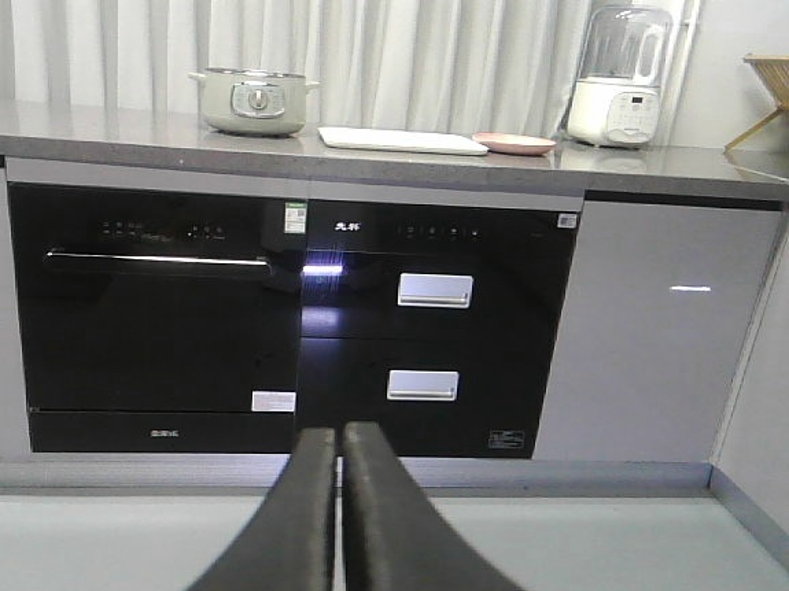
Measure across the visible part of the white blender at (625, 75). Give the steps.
Actual span ≈ 22.0 cm
Opposite edges: (579, 68), (662, 82)
Apparent span = √((662 − 579)² + (82 − 68)²) = 84 px
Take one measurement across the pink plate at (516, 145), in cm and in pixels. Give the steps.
Actual span ≈ 18.6 cm
Opposite edges: (473, 141), (554, 149)
Apparent span = √((554 − 473)² + (149 − 141)²) = 81 px
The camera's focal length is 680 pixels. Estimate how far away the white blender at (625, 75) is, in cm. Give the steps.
Distance = focal length × actual span ÷ apparent span = 680 × 22.0 ÷ 84 = 178.1 cm
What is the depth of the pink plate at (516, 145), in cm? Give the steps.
Distance = focal length × actual span ÷ apparent span = 680 × 18.6 ÷ 81 = 156.1 cm
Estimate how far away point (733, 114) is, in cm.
203.6
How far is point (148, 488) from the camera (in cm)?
160.7
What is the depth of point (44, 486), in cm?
157.9
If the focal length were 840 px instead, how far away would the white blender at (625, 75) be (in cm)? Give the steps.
Distance = focal length × actual span ÷ apparent span = 840 × 22.0 ÷ 84 = 220.0 cm
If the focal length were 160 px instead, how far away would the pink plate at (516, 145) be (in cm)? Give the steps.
Distance = focal length × actual span ÷ apparent span = 160 × 18.6 ÷ 81 = 36.7 cm
